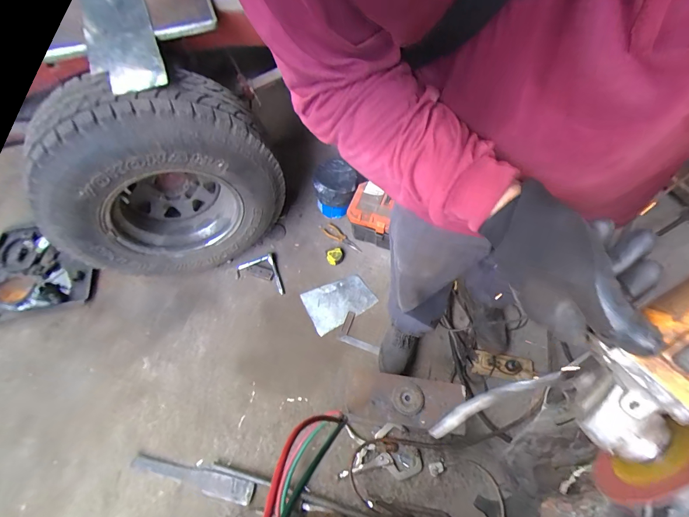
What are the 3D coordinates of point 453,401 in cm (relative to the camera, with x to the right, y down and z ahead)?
(30.4, 40.2, 94.9)

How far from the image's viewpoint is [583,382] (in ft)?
0.914

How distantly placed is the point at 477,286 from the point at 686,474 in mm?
880

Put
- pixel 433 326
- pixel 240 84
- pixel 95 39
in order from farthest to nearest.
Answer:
pixel 240 84 → pixel 95 39 → pixel 433 326

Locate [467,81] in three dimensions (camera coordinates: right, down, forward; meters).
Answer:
(0.101, -0.145, 0.279)

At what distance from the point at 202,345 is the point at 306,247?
57.5 centimetres

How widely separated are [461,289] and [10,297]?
1595mm

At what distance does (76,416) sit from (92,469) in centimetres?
17.6

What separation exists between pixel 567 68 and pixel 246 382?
123.1 centimetres

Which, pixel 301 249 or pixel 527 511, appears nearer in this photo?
pixel 527 511

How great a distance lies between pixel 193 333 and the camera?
130.8cm

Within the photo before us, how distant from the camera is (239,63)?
1.471 metres

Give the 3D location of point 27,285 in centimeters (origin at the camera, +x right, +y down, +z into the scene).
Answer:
(-108.6, 9.1, 115.9)

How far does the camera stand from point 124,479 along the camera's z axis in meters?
1.050

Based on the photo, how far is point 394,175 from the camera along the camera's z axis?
333 mm

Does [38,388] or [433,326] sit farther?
[38,388]

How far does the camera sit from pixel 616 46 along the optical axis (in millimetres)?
200

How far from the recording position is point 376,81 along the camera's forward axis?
0.314 metres

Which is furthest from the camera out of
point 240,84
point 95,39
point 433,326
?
point 240,84

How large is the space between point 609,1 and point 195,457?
52.69 inches

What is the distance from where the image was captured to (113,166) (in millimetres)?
888

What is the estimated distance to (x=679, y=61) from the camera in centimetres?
19.4

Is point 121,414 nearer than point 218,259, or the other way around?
point 121,414
